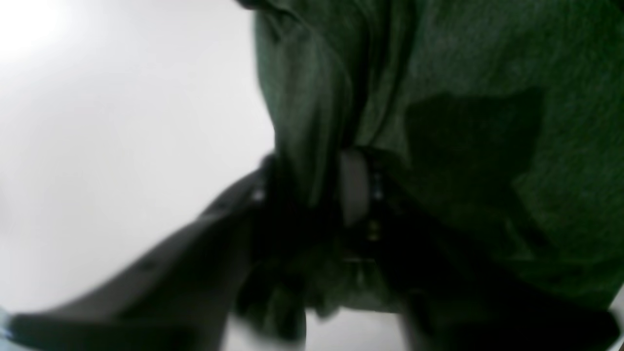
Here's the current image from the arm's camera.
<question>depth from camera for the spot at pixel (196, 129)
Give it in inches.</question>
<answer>Depth: 6.0 in.</answer>
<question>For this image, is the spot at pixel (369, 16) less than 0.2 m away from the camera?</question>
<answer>Yes.</answer>
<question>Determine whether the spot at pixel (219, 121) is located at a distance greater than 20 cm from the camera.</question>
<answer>No.</answer>
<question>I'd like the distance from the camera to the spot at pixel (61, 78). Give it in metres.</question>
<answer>The depth is 0.158 m.</answer>
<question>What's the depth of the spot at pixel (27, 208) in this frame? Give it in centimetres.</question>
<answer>Roughly 21.1 cm.</answer>
